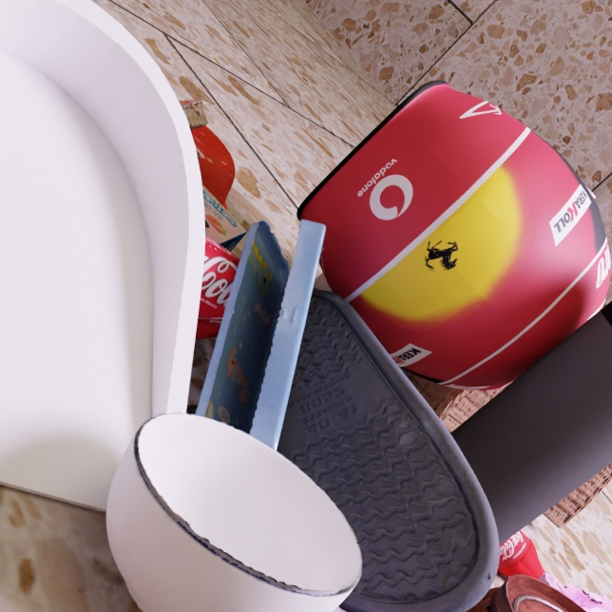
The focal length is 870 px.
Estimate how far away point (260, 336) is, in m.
0.50
